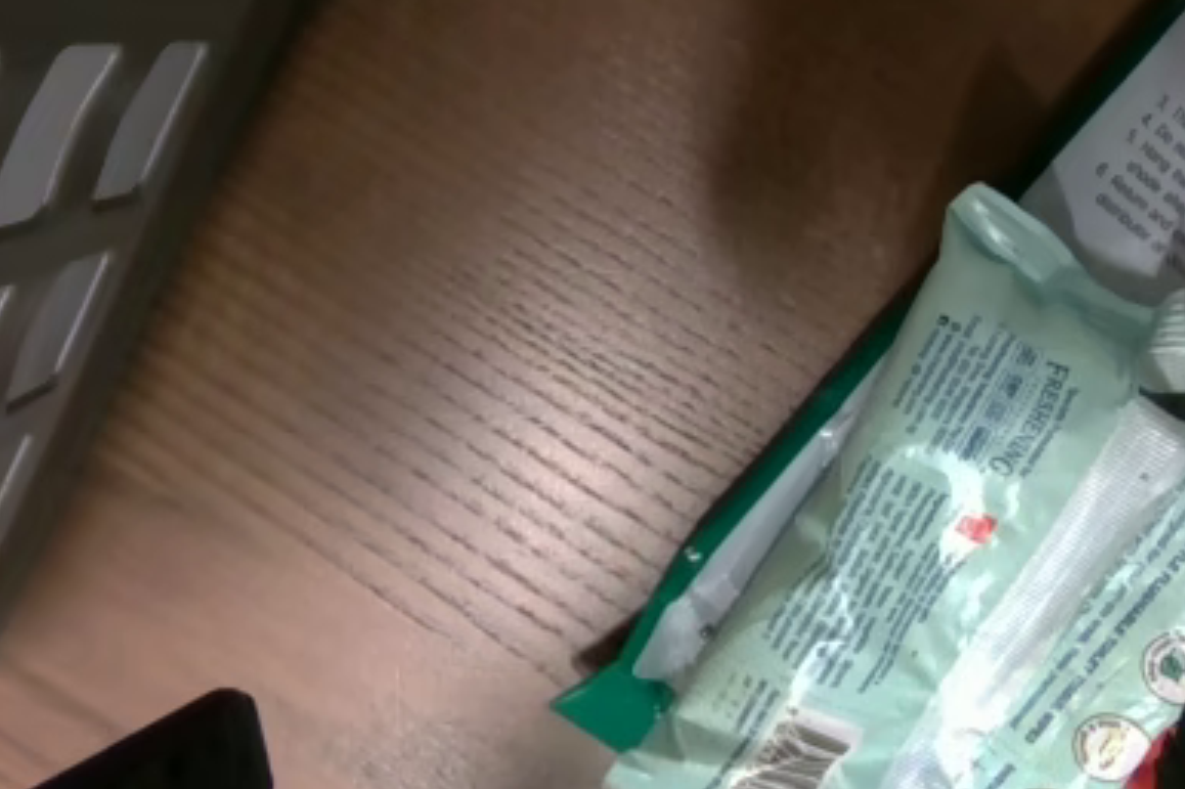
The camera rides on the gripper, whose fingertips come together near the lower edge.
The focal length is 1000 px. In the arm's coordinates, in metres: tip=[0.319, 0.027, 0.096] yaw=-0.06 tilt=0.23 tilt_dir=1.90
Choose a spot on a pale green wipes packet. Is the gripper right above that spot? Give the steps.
Pale green wipes packet: pixel (1020, 581)
Spot straight below the gripper: (748, 434)
Error right in the image ≈ 0.048 m
Error up in the image ≈ -0.013 m
Image right, in the arm's axes = (cos(yaw), sin(yaw)) = (cos(-0.06), sin(-0.06)) = (0.998, -0.060)
Image up, in the arm's axes = (-sin(yaw), cos(yaw)) = (0.060, 0.998)
Move = error right × image right + error up × image up = 0.048 × (0.998, -0.060) + (-0.013) × (0.060, 0.998) = (0.047, -0.016) m
New position = tip + move = (0.319, 0.027) + (0.047, -0.016) = (0.366, 0.011) m
Length of the move = √(0.047² + (-0.016)²) = 0.050 m
Lined up (within 0.02 m)? 0.050 ≥ 0.02, so no
